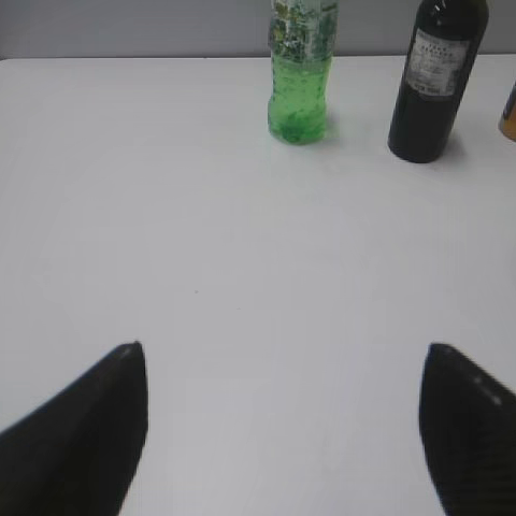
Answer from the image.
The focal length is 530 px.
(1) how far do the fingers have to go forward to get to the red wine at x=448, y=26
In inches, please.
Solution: 13.5 in
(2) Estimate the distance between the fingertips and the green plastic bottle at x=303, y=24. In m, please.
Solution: 0.392 m
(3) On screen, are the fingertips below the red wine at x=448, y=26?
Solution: yes
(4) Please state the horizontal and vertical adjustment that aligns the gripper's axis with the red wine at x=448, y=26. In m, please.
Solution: right: 0.131 m, up: 0.085 m
